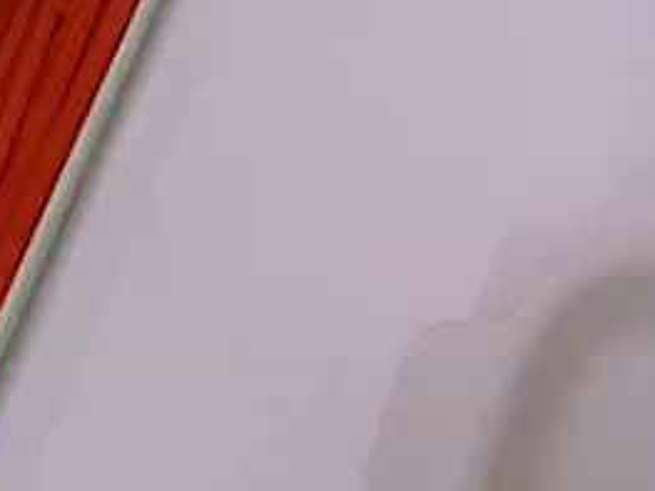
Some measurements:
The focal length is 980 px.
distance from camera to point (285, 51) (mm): 351
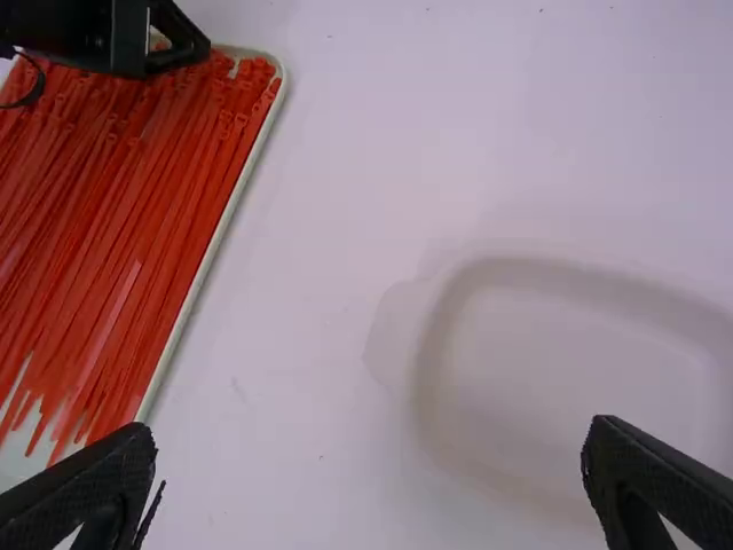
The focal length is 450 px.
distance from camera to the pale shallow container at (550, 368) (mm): 276
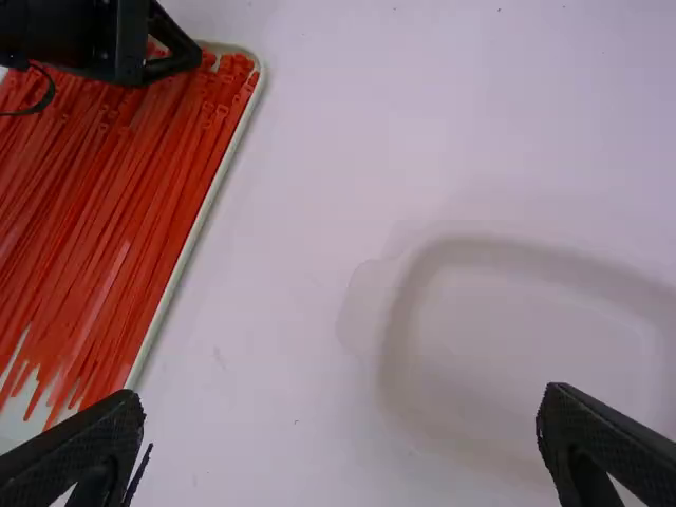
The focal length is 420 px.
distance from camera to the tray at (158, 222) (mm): 332
